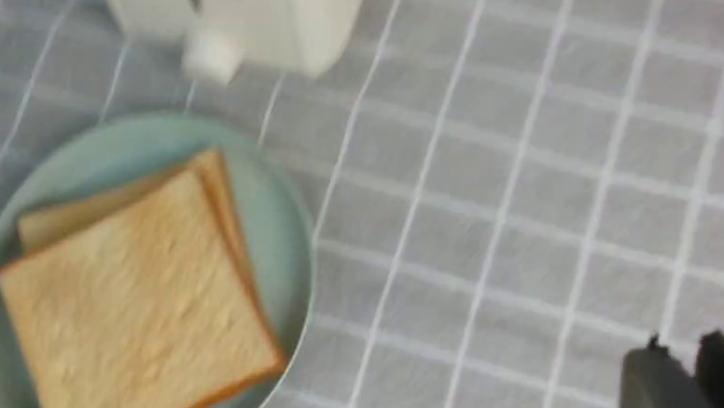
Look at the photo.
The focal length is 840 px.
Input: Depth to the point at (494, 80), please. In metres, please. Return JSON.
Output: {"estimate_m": 0.47}
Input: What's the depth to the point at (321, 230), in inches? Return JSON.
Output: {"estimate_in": 18}
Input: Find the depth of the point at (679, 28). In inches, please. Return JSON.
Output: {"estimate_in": 18}
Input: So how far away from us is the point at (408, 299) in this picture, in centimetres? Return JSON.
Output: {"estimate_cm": 45}
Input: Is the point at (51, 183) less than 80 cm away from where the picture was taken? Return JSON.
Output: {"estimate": true}
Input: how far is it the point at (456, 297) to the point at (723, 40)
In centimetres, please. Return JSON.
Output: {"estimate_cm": 20}
